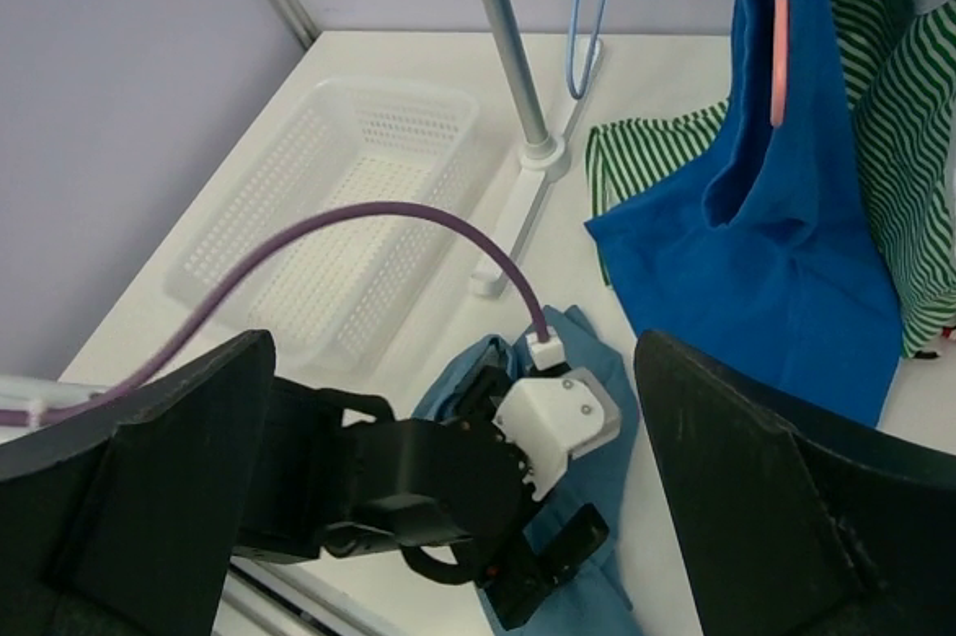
(1) Give the along-axis distance from the fingertip plane to the striped cloth at [904, 61].
Solution: 22.7 centimetres
(2) What is the lateral distance, with direction, from the gripper tips to the blue cloth at [589, 610]?
Solution: right: 9.2 centimetres
(3) Gripper needs to go left or right to reach the striped cloth at [904, 61]?
Solution: right
